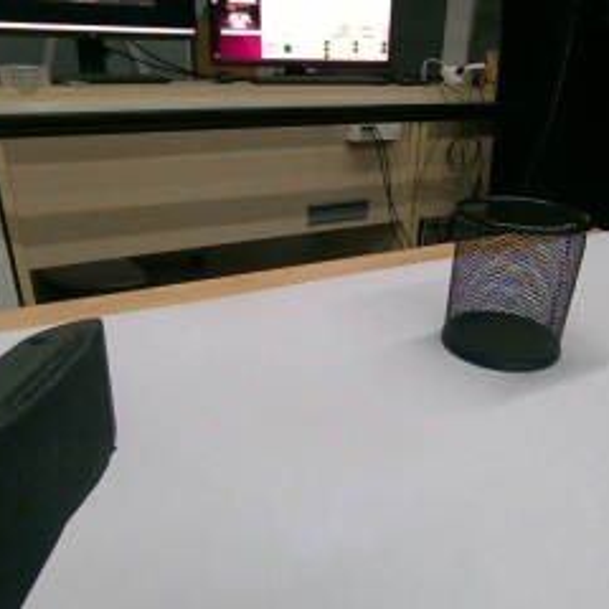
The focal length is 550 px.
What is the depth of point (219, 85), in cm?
158.3
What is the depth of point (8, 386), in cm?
6.8
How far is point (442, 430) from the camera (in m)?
0.301
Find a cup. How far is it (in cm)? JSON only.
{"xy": [518, 234], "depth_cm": 32.3}
